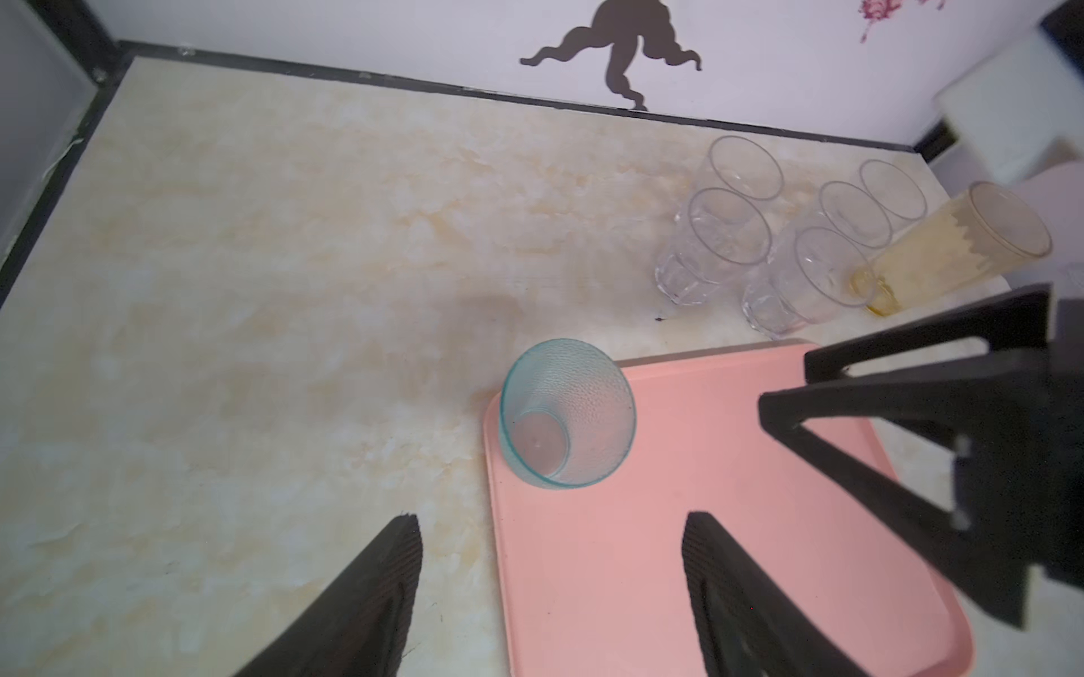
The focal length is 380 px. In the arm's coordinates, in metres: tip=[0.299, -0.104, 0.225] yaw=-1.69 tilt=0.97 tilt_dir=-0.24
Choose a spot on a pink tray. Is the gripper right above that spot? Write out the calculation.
Pink tray: pixel (589, 546)
Where the gripper would land: (491, 540)
Error right in the picture ≈ 0.074 m
Error up in the picture ≈ -0.003 m
Picture right, in the arm's axes = (cos(yaw), sin(yaw)) = (cos(-1.69), sin(-1.69)) = (-0.119, -0.993)
Picture up, in the arm's axes = (-sin(yaw), cos(yaw)) = (0.993, -0.119)
Move = error right × picture right + error up × picture up = 0.074 × (-0.119, -0.993) + (-0.003) × (0.993, -0.119) = (-0.012, -0.073) m
Target = tip + move = (0.299, -0.104) + (-0.012, -0.073) = (0.287, -0.177) m
Distance to move = √((-0.012)² + (-0.073)²) = 0.074 m
Lined up (within 0.02 m)? 0.074 ≥ 0.02, so no
